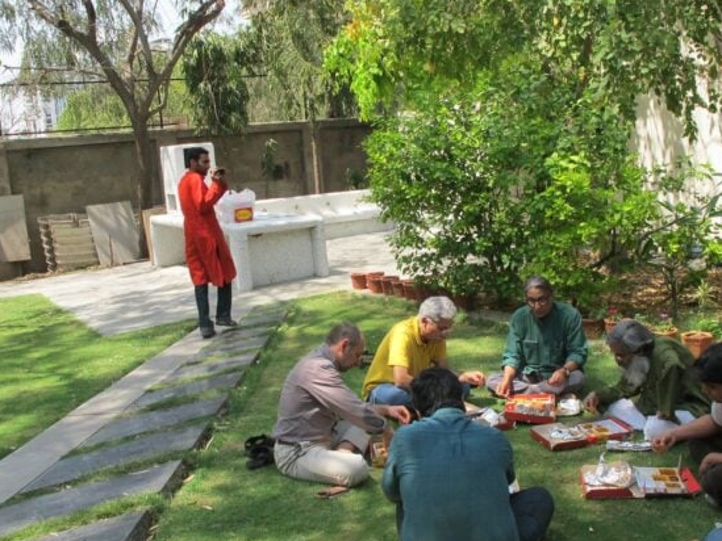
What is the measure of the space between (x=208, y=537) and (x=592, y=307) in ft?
15.3

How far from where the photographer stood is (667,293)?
8662mm

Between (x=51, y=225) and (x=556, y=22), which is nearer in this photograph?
(x=556, y=22)

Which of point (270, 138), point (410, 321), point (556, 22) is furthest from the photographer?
point (270, 138)

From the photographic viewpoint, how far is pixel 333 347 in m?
5.04

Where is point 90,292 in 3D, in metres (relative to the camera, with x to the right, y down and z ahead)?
(-3.96, 0.32, 13.40)

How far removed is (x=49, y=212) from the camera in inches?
710

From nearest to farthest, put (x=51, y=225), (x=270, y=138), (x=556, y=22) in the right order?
(x=556, y=22) < (x=51, y=225) < (x=270, y=138)

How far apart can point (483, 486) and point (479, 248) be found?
5.08 meters

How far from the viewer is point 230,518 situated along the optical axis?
4663 millimetres

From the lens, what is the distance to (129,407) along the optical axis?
6.85 m

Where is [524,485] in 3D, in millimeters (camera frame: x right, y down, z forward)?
(872, 1150, 4737)

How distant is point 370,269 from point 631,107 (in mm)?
4836

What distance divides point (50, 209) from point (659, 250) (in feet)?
42.7

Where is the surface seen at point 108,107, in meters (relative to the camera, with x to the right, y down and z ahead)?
(-6.01, -3.90, 21.86)

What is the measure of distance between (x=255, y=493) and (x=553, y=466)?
1.65 meters

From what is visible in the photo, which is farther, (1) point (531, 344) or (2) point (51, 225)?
(2) point (51, 225)

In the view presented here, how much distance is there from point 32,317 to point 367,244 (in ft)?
18.1

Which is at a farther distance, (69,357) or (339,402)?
(69,357)

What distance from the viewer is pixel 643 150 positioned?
37.5 ft

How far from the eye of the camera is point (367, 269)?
12166mm

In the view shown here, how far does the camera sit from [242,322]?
9.39 meters

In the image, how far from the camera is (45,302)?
41.6 feet
